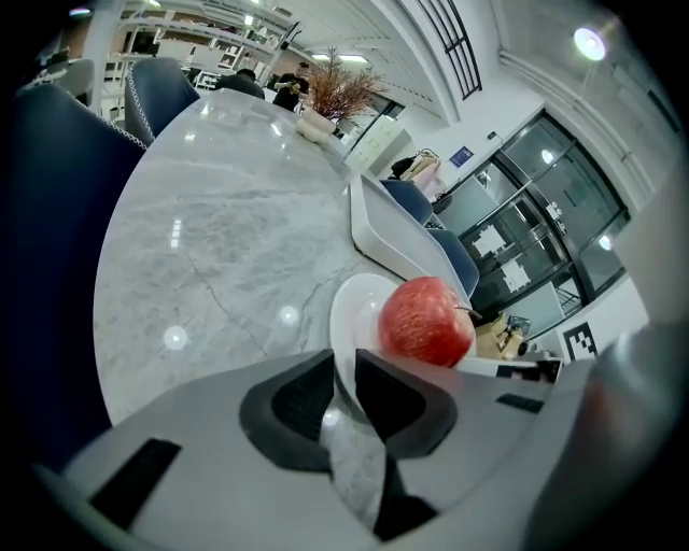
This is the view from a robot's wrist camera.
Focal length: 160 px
* **extra camera distance point x=436, y=156 compared to the apple seen at x=425, y=322:** 2.36 m
* **point x=276, y=229/point x=403, y=165 farther from lens:** Point x=403, y=165
* **more distant: point x=364, y=284 or point x=463, y=298:** Point x=463, y=298
* **direct distance the apple seen at x=425, y=322–point x=403, y=165:** 3.63 m
* **point x=493, y=272 camera depth:** 2.55 m
* **point x=399, y=147 camera depth:** 3.13 m
* **distance between point x=436, y=156 and point x=276, y=229:** 3.68 m
* **est. distance point x=399, y=147 to point x=463, y=298:** 4.18 m
